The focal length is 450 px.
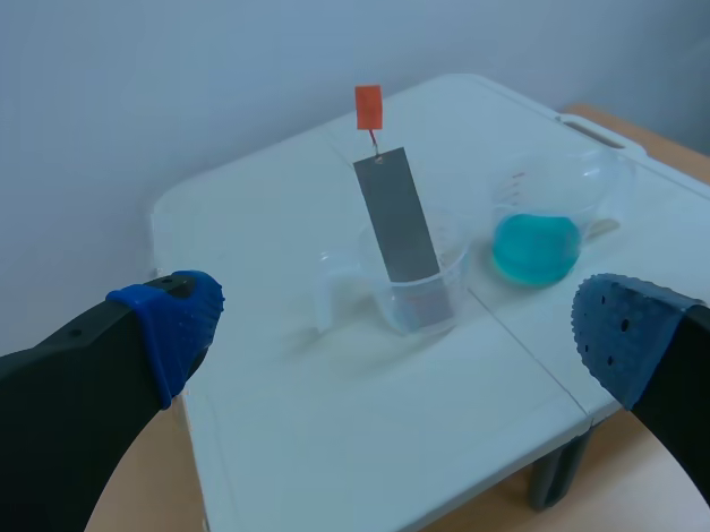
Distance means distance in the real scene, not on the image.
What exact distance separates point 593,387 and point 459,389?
98 mm

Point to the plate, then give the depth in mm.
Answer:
[399, 232], 378 mm

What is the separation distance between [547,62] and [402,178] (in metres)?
0.731

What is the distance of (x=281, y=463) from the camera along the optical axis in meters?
0.331

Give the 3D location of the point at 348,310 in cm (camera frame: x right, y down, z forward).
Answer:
(-0.6, 4.3, 42.2)

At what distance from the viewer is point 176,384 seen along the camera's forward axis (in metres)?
0.097

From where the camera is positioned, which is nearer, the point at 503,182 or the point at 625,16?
the point at 503,182

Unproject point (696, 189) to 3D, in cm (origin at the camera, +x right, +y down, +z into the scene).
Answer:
(34.2, -7.7, 44.1)

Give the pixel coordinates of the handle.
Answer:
(368,106)

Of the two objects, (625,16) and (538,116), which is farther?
(625,16)

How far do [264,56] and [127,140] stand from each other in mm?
239

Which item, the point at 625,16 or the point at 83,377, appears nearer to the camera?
the point at 83,377

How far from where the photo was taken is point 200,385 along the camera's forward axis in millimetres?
392

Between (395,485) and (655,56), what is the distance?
3.950 ft

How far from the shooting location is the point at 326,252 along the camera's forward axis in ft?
1.585

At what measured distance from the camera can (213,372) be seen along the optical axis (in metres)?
0.399

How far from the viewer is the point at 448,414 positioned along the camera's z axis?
1.095 ft

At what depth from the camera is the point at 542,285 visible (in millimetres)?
398

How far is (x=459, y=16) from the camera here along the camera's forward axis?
0.774 metres
